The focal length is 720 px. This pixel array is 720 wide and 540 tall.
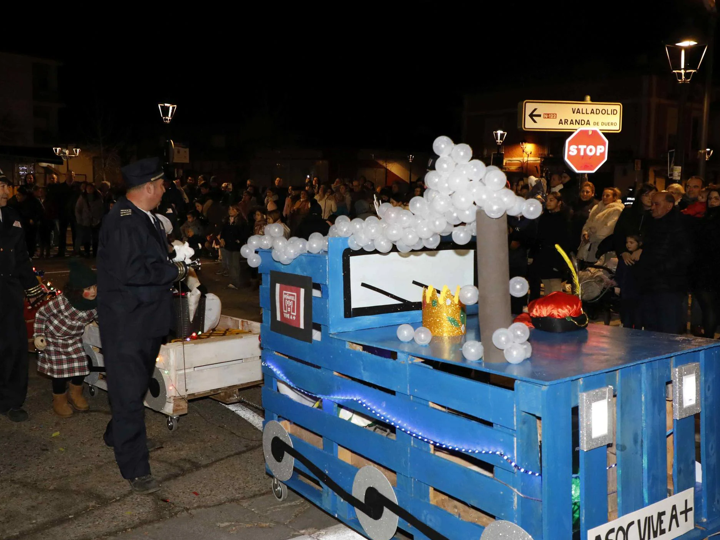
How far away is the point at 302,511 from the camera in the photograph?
4.57 meters

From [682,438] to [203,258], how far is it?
16.2 meters

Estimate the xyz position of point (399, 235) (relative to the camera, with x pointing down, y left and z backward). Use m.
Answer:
(-0.19, -0.21, -3.81)

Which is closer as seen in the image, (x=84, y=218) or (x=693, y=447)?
(x=693, y=447)

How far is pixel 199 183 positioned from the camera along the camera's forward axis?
2421 centimetres

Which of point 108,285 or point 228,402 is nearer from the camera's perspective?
point 108,285

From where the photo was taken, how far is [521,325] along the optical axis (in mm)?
3237

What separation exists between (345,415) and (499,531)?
139 cm

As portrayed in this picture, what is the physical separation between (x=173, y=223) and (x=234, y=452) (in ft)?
10.9

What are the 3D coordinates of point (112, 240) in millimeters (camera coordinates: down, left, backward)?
(-196, 1660, -4773)

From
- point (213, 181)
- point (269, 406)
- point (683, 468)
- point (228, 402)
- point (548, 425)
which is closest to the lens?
point (548, 425)

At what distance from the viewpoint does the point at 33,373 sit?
7.97m

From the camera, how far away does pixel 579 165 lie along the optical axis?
1259 centimetres

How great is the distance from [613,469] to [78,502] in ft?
11.0

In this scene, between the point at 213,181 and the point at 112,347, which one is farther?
the point at 213,181

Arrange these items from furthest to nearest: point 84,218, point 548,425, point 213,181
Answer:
point 213,181 → point 84,218 → point 548,425

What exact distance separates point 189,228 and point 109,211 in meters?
10.3

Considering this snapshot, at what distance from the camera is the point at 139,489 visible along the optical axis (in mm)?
4807

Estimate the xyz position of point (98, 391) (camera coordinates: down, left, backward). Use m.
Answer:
(1.20, 2.58, -7.06)

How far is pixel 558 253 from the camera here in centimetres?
1004

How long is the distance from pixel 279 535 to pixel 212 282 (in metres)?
10.6

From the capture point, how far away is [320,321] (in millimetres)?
4146

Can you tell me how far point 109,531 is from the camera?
4.27 meters
